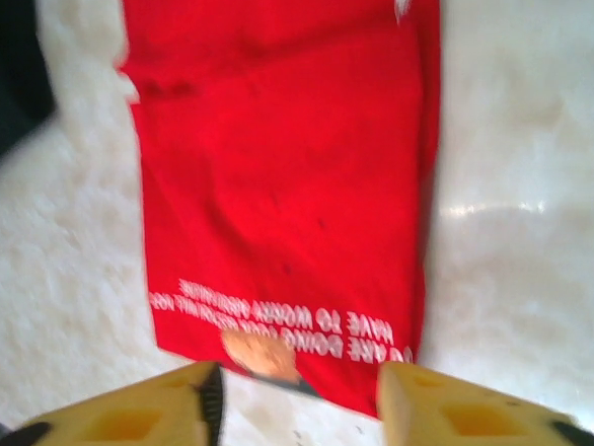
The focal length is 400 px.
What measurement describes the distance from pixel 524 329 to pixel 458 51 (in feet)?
0.444

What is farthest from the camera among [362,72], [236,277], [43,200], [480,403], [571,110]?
[43,200]

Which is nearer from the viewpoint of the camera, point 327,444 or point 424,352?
point 424,352

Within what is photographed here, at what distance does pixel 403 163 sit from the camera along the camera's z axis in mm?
196

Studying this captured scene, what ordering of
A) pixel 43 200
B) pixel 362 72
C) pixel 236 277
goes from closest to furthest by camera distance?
pixel 362 72 → pixel 236 277 → pixel 43 200

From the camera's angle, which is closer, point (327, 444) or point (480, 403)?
point (480, 403)

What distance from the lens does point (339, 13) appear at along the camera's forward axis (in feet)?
0.670

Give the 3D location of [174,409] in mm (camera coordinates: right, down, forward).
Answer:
(-21, 32, 68)

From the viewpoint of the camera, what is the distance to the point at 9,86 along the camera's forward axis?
1.182 ft

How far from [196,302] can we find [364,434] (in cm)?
14.2

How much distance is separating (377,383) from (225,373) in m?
0.143

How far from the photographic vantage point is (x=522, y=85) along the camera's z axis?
0.575ft

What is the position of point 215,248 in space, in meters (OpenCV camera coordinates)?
(-0.054, 0.017, 0.262)

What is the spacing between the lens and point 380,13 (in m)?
0.195

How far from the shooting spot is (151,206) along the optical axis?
11.96 inches

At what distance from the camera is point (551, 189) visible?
173 millimetres

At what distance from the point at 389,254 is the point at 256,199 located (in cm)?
8.8

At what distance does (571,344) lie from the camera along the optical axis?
176mm

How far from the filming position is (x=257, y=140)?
241mm

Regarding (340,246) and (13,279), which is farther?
(13,279)

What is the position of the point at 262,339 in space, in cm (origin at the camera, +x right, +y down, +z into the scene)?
(-2.1, 6.9, 23.5)

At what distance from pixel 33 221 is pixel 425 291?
1.441ft

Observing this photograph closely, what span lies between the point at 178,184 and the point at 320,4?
14.9 cm
